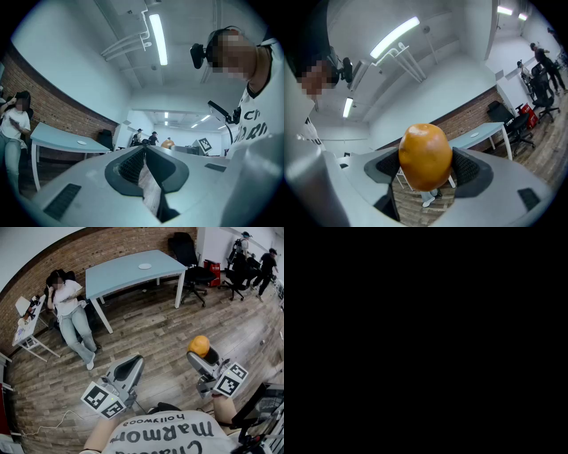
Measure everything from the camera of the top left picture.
* **greater camera distance (the point at (163,84), the orange fruit at (167,143)):** point at (163,84)
* **camera-to-point at (163,66) distance (centimetres):** 201
* **depth at the point at (162,74) (centimetres):** 212
* **measured distance the point at (163,66) to the orange fruit at (167,143) (centimetres):** 256
* **straight-line distance the point at (181,112) to the point at (116,119) (centimetres):** 223
* **depth of the point at (116,119) (centimetres):** 225
